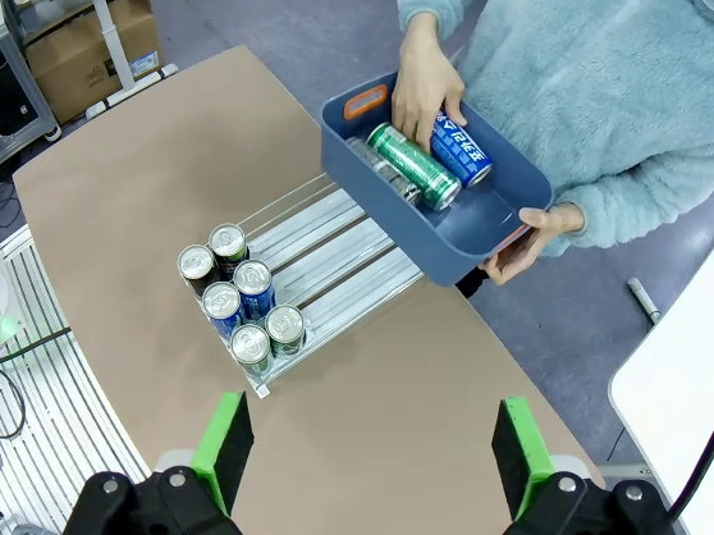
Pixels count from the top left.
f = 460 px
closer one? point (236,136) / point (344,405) point (344,405)
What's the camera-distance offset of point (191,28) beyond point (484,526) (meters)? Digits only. 1.430
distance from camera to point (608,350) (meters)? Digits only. 1.805
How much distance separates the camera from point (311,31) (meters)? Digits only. 2.155
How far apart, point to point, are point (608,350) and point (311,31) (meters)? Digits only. 2.103
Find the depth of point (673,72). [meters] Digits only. 0.429
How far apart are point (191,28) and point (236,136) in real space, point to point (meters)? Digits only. 1.697
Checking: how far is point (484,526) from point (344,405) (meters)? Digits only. 0.312
